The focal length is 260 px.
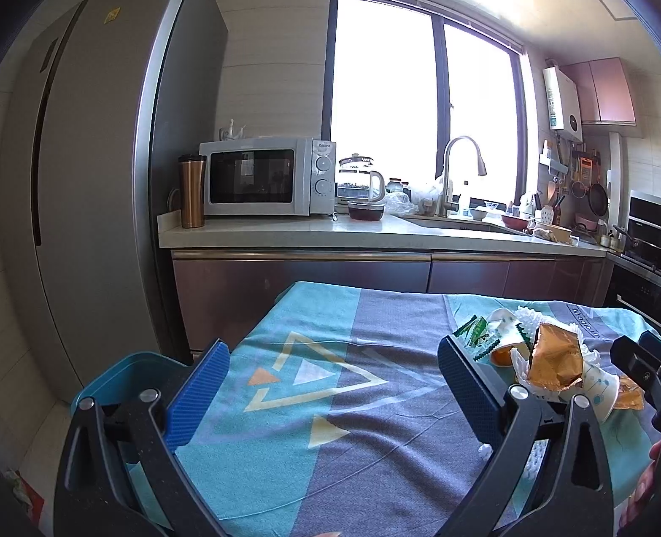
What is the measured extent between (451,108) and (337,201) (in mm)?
997

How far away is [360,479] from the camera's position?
150 millimetres

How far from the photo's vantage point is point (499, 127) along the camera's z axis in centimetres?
128.4

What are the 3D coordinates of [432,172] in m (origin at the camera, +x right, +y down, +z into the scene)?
(0.572, -0.542, 1.316)

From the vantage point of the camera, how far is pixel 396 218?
979mm

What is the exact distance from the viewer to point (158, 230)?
0.567 meters

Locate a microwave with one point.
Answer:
[268, 176]

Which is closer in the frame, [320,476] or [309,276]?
[320,476]

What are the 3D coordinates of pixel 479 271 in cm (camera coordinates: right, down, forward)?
(47.6, 1.0, 73.3)

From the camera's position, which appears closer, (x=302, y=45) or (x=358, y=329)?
(x=358, y=329)

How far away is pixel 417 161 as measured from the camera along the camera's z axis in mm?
1292

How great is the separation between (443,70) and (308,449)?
1.773 meters

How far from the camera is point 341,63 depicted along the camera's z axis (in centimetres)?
107.2

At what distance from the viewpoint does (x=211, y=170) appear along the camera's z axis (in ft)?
2.405

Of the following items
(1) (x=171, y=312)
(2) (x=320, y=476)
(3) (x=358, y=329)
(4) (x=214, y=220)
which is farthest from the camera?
(4) (x=214, y=220)

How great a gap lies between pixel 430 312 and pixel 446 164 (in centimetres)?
98.9

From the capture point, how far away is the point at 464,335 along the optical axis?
33.4 cm

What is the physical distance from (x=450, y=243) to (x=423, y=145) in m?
0.852
